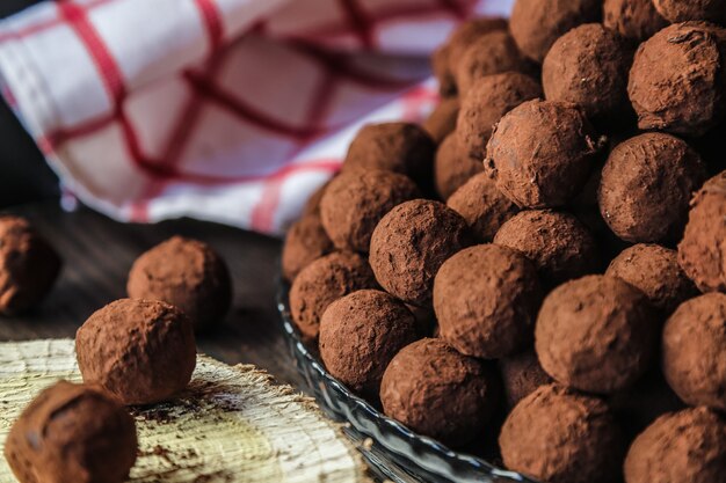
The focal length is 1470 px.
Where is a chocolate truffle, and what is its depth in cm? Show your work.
Position in the image: (596, 334)
Edges: (535, 337), (658, 330)
Size in pixels = sqrt((658 - 535)^2 + (337 - 330)^2) = 123 px
Actual size ≈ 2.7 cm
Depth = focal length * actual size / size in pixels = 1470 * 2.7 / 123 = 32.3 cm
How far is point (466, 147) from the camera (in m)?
0.391
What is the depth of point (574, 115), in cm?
35.5
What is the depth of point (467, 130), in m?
0.386
